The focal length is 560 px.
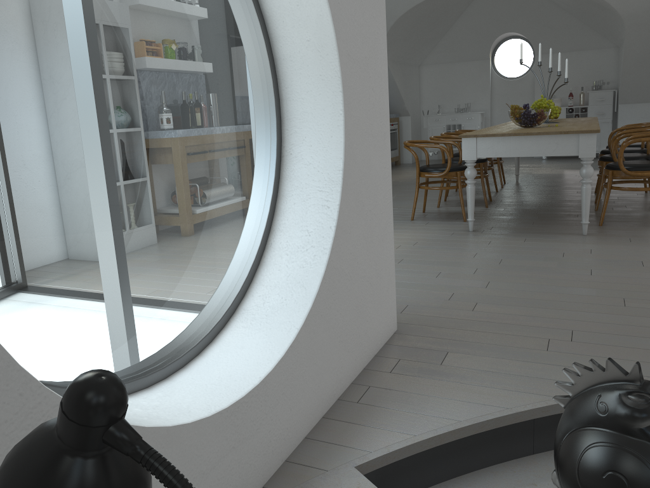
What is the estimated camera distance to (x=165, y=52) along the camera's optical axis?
34378mm

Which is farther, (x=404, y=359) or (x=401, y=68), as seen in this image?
(x=401, y=68)

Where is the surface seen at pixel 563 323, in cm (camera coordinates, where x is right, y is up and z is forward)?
(111, -45, 262)

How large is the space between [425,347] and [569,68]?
9302mm

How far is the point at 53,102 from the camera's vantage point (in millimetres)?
18557

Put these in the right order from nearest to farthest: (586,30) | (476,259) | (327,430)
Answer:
(327,430), (476,259), (586,30)

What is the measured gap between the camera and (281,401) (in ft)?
5.47

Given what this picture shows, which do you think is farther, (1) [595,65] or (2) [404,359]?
(1) [595,65]

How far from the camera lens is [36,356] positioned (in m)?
17.1

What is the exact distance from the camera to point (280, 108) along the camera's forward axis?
2125 millimetres

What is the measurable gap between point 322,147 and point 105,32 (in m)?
45.4

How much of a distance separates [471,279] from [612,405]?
80.0 inches

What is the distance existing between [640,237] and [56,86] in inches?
738

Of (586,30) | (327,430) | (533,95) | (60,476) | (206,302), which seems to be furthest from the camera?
(206,302)

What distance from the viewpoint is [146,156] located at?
35135 mm

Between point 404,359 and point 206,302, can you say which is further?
point 206,302

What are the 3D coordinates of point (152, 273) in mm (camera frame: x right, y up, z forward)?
(-10637, -2853, 34602)

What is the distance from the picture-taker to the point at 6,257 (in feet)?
116

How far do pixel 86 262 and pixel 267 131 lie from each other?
25.3 feet

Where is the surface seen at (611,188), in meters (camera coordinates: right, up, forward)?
(2.31, 0.31, 4.53)

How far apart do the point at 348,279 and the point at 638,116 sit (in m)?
8.95

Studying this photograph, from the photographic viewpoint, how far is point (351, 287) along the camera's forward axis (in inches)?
84.1

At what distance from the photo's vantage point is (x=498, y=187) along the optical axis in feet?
23.1
